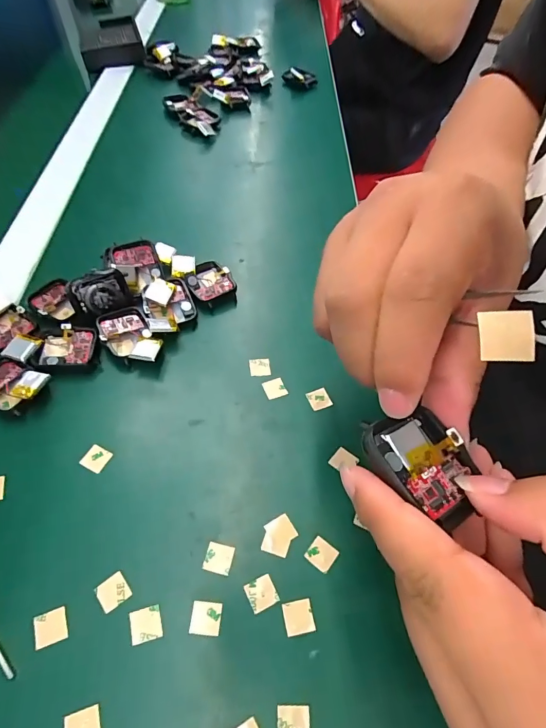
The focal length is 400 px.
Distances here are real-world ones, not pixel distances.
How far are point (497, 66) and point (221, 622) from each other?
1.380 ft

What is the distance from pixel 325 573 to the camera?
218 mm

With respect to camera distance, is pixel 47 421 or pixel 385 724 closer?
pixel 385 724

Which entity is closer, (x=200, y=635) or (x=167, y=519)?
(x=200, y=635)

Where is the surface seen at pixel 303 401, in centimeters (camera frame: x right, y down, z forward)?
(2.1, 2.9, 28.8)

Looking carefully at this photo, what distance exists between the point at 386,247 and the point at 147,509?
0.196 meters

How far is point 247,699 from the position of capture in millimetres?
181

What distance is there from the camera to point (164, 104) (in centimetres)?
54.4

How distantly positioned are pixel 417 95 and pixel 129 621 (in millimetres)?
1133

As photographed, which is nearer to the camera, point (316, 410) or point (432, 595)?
point (432, 595)

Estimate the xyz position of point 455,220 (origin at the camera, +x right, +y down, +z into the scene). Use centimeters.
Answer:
(6.1, -4.7, 13.8)

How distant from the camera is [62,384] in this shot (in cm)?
28.4

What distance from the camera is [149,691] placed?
0.593 feet

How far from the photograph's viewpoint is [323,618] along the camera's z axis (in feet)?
0.670

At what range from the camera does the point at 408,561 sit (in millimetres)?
115

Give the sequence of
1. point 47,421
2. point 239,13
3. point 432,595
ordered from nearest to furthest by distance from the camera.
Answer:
1. point 432,595
2. point 47,421
3. point 239,13

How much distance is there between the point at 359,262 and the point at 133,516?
0.191 m

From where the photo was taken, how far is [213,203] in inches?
17.99

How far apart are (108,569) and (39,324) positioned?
193 mm

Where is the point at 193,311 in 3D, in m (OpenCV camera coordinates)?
(-0.065, -0.040, 0.326)

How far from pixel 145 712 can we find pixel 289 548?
0.102m

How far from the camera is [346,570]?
0.724ft

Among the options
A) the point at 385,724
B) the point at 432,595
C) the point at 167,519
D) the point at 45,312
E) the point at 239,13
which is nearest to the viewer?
the point at 432,595
